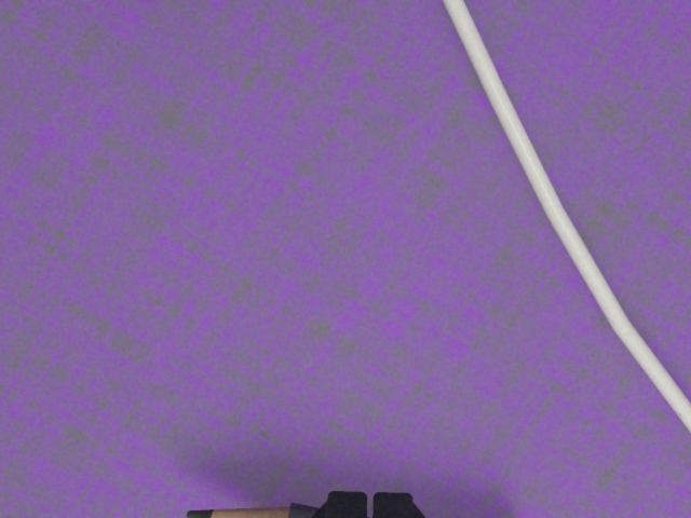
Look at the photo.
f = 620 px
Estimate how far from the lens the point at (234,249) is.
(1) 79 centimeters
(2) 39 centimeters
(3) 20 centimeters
3
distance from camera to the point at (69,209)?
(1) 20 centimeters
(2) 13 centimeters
1
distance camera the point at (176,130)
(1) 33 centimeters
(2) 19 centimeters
2
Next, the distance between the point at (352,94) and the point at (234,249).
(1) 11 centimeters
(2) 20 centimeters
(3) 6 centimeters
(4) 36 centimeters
3
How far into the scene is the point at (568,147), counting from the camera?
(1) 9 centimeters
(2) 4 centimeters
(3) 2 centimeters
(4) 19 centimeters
4
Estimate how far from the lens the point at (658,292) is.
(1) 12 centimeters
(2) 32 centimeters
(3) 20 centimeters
3
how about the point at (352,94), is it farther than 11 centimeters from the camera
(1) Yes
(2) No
1
